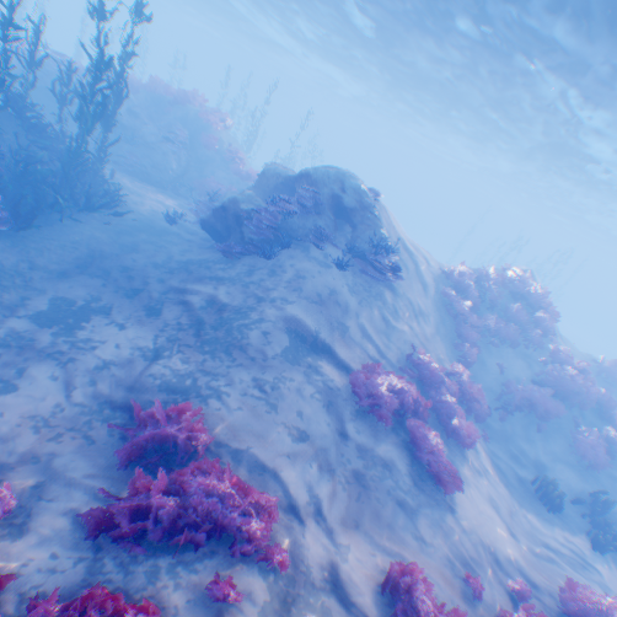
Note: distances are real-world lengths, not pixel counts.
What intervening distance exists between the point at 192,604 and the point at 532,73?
2465 cm

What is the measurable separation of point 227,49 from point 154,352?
75.2 m

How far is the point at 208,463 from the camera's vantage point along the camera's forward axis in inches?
240

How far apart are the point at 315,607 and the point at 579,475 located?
1257 cm

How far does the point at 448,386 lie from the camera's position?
11.6 m

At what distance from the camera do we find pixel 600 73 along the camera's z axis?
54.9 ft

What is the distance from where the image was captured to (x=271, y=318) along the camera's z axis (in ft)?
32.2

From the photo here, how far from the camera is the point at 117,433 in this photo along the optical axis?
6737 mm

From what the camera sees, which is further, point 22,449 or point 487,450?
point 487,450

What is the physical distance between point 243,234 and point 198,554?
29.0 ft

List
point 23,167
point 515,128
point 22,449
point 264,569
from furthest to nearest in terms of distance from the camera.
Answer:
point 515,128 > point 23,167 > point 22,449 > point 264,569

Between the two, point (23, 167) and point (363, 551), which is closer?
point (363, 551)

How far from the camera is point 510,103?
2516 cm

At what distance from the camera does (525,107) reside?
24493 millimetres

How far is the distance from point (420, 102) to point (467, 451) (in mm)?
34122

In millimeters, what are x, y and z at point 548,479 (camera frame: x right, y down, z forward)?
(7440, 5335, 12191)

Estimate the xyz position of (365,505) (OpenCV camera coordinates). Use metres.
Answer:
(1.06, 3.68, 7.24)

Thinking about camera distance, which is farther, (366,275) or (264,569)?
(366,275)

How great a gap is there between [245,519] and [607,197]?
41.1 meters

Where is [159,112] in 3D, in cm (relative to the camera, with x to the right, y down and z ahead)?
(-827, -1080, 2191)

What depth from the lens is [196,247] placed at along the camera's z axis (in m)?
12.8

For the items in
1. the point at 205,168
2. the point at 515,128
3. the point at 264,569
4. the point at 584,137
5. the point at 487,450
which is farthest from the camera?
the point at 515,128

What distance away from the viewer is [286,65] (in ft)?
175
